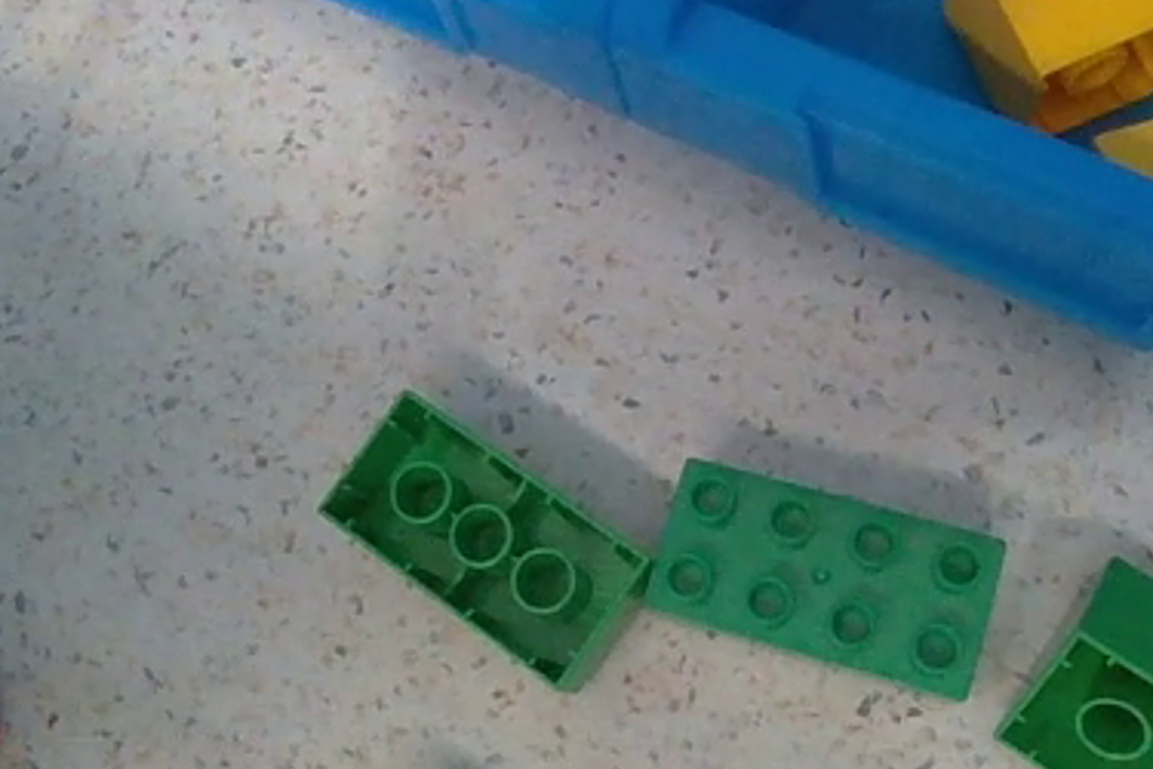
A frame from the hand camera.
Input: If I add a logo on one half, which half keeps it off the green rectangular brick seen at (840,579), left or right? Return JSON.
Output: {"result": "left"}
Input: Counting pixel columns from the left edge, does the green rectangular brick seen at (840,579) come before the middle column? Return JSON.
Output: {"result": "no"}
